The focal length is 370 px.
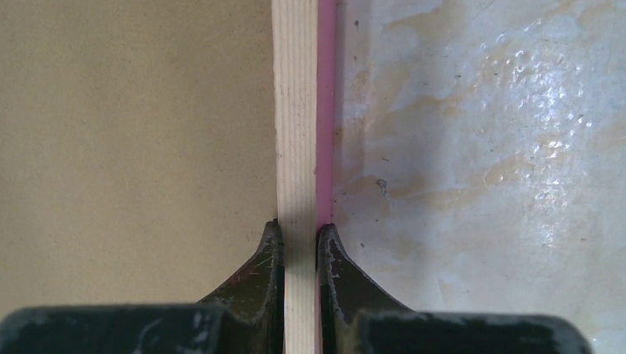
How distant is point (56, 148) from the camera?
189mm

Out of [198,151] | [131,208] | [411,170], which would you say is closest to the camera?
[411,170]

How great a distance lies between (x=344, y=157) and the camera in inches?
5.61

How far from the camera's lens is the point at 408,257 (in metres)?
0.15

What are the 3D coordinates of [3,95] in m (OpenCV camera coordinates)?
(-0.159, -0.042, 0.189)

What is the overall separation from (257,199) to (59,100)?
111mm

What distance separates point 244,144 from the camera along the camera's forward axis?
0.15 metres

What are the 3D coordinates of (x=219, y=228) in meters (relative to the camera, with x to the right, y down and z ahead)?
(-0.043, 0.024, 0.171)

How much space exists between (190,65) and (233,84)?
0.02 m

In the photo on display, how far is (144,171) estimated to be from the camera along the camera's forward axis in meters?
0.17

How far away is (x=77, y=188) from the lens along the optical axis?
0.636ft

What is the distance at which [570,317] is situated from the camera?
133 mm

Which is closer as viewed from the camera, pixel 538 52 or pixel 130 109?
pixel 538 52

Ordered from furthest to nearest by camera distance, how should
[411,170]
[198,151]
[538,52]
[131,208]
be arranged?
[131,208]
[198,151]
[411,170]
[538,52]

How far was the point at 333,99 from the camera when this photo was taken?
13.7 centimetres

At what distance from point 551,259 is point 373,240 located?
2.50 inches

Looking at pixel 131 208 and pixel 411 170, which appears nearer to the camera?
pixel 411 170

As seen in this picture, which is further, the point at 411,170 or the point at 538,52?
the point at 411,170

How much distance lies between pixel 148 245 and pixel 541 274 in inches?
6.98

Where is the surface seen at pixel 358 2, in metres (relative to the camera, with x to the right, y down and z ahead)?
(0.015, -0.058, 0.124)

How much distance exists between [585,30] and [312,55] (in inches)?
3.16

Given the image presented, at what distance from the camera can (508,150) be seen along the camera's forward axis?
0.12 meters

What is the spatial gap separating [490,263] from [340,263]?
0.227ft
